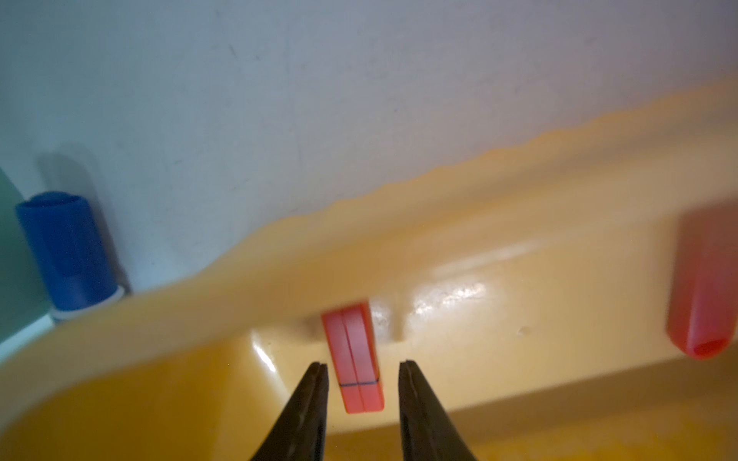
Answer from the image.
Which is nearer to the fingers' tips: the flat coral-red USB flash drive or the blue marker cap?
Nearer: the flat coral-red USB flash drive
